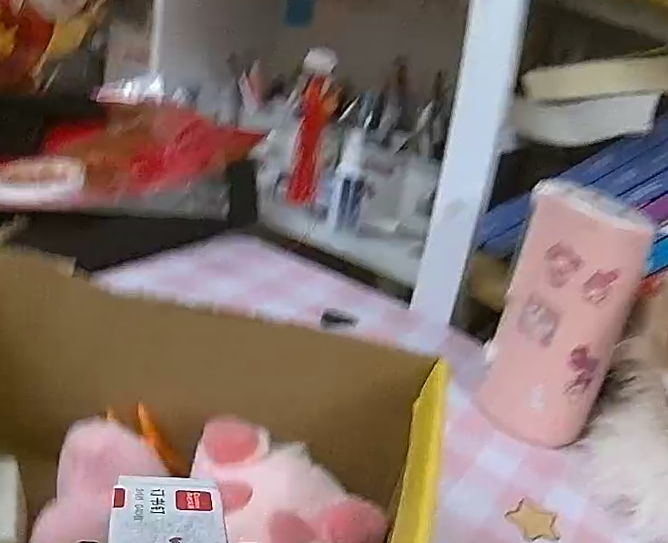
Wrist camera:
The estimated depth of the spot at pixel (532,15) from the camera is 52.6 cm.
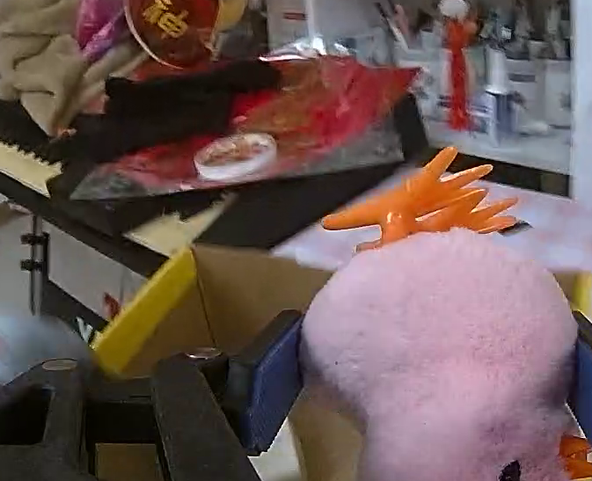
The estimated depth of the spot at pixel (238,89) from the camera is 81.2 cm.
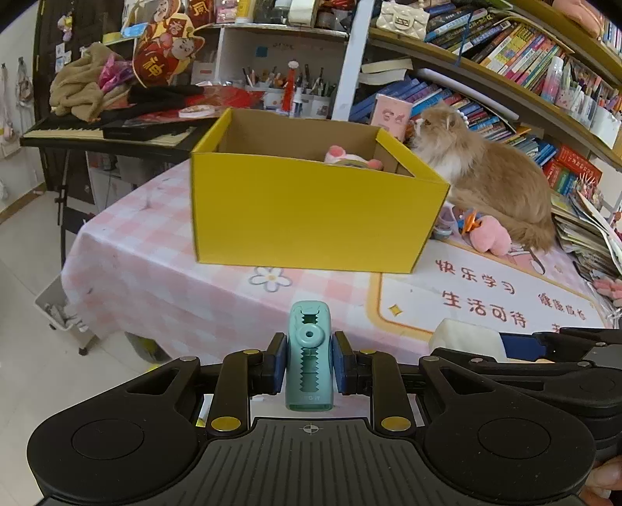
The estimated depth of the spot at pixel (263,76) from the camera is 85.0 cm.
